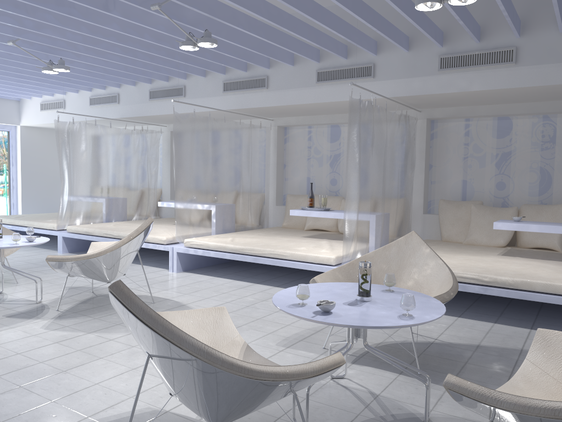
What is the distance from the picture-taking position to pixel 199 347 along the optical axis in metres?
1.57

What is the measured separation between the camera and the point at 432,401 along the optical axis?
2484 millimetres

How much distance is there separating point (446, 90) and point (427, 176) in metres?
1.51

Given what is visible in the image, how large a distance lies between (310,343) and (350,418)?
1.05 metres

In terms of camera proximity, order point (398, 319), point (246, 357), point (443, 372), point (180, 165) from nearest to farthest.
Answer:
point (398, 319), point (246, 357), point (443, 372), point (180, 165)

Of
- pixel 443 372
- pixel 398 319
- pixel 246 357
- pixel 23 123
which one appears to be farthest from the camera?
pixel 23 123

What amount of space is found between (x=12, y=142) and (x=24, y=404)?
8062 mm

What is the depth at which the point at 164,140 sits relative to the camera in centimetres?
845

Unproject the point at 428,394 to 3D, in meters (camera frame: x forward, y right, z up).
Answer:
(2.22, 0.67, -0.83)

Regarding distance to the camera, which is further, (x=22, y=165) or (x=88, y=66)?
(x=22, y=165)

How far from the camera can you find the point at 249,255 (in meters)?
5.14

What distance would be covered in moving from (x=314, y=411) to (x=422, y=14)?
349 centimetres

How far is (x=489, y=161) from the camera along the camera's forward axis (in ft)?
19.1

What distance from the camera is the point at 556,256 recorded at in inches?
186

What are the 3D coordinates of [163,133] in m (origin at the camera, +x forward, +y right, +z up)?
(8.47, -2.05, 1.34)

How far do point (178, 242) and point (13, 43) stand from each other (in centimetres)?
275

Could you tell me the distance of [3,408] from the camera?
7.62 ft

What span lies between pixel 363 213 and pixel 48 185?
732 cm

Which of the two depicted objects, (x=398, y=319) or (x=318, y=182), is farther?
(x=318, y=182)

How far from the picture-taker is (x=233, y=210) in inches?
259

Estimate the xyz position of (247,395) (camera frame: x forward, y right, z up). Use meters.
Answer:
(1.64, -0.11, -0.62)

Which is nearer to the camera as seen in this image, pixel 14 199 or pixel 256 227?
pixel 256 227

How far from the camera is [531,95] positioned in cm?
495
